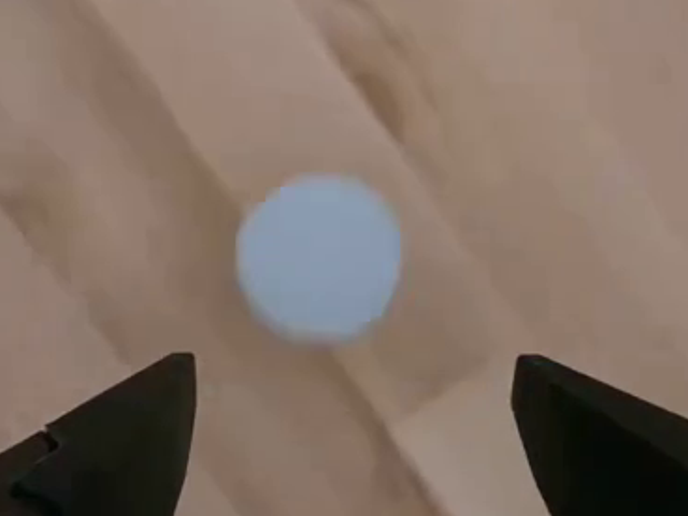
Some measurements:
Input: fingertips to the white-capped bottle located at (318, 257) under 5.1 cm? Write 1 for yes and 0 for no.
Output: 1
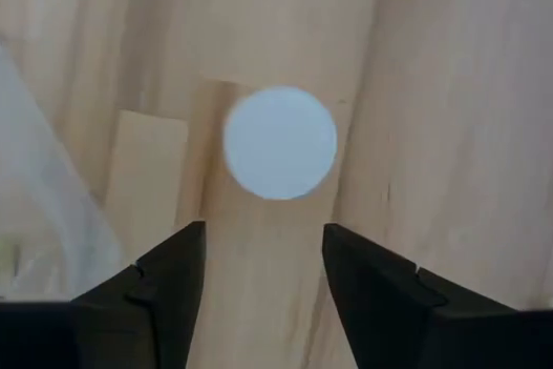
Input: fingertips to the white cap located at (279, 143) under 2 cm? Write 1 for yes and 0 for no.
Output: 0
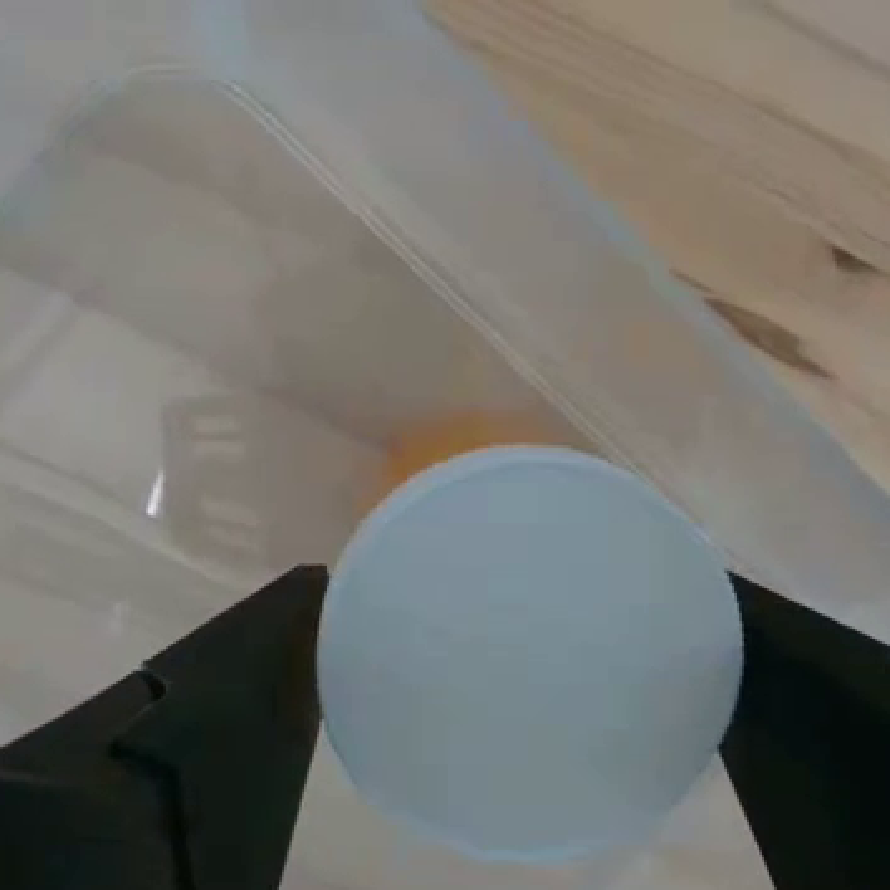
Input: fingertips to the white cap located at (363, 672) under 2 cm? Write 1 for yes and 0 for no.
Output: 0
